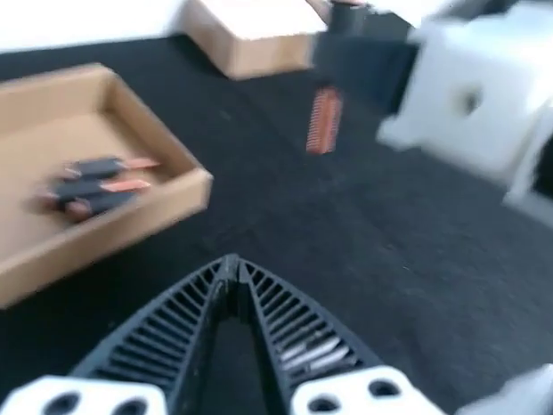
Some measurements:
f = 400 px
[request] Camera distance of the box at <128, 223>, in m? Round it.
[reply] roughly 0.29 meters
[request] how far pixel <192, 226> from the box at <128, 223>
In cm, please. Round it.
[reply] roughly 5 centimeters
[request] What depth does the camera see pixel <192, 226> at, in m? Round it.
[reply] roughly 0.32 meters
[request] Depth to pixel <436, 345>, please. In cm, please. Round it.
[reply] roughly 30 centimeters
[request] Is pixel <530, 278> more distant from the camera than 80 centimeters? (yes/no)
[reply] no
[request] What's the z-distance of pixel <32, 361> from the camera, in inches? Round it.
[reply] roughly 9 inches
